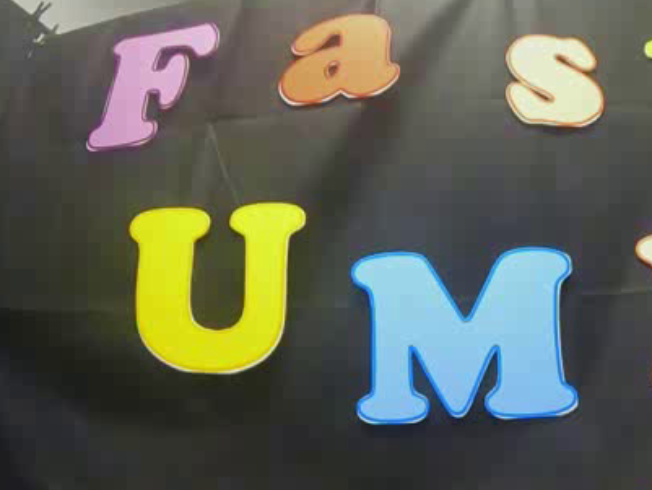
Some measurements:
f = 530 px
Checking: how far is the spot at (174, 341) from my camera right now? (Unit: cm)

The spot at (174, 341) sits about 91.5cm away.

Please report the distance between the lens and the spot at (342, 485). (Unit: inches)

About 30.3in.

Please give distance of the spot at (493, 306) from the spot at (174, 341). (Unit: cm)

Close to 55.4cm.

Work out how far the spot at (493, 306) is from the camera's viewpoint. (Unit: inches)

Roughly 31.0in.

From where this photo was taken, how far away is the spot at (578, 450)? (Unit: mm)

Its depth is about 686mm.

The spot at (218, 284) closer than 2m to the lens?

yes

